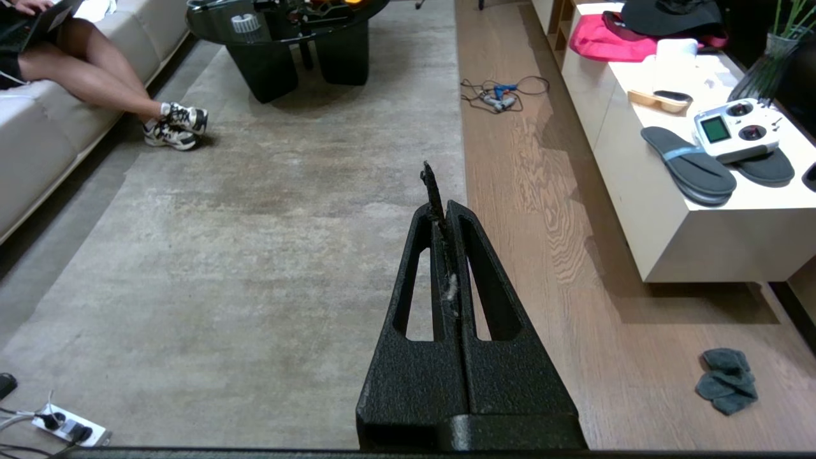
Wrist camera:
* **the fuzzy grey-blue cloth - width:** 13.2 centimetres
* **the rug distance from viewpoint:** 123.2 centimetres
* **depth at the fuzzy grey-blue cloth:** 101.9 centimetres
